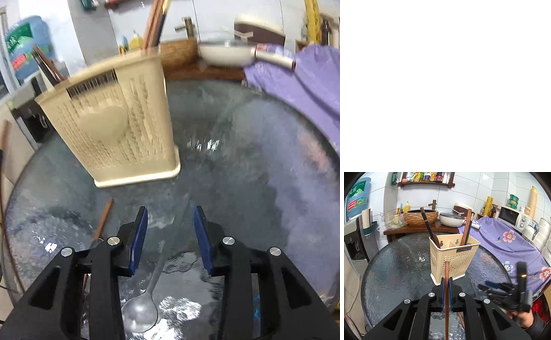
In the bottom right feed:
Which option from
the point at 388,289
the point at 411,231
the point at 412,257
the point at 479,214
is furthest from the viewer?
the point at 479,214

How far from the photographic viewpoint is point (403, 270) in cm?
29.6

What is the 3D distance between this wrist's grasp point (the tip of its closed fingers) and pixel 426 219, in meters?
0.135

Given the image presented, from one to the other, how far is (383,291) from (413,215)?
26.73 inches

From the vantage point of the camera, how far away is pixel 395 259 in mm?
333

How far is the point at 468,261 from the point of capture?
0.264 meters

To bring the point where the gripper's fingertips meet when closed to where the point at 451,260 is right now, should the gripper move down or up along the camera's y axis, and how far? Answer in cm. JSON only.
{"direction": "up", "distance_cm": 3.0}

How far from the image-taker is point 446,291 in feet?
0.387

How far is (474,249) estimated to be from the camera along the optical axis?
0.232 metres

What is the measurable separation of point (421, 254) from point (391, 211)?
32.46 inches

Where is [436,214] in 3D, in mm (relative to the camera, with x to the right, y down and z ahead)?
(-113, -469, 739)

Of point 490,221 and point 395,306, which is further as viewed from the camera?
point 490,221

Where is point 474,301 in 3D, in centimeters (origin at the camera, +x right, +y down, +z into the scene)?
(2.6, 4.2, 6.7)

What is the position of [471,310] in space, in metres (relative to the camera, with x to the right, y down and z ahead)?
(0.021, 0.045, 0.055)

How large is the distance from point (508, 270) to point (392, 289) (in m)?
0.823

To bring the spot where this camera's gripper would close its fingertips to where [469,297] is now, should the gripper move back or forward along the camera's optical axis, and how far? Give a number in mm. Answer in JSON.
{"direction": "back", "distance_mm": 56}

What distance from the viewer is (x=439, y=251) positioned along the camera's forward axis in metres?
0.173

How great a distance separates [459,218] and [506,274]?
65.8 centimetres

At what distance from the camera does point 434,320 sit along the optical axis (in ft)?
0.575

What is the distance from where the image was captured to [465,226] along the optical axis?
258mm

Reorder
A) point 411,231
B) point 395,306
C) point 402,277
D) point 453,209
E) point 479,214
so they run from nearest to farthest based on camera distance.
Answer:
point 395,306, point 402,277, point 411,231, point 453,209, point 479,214

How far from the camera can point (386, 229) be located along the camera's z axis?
23.12 inches

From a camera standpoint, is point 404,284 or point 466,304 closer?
point 466,304

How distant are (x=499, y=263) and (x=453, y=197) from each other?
1079mm

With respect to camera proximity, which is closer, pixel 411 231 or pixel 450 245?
pixel 450 245

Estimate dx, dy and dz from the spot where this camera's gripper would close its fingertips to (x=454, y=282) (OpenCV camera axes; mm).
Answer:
(25, 54, 162)

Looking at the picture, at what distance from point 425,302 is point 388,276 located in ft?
0.949
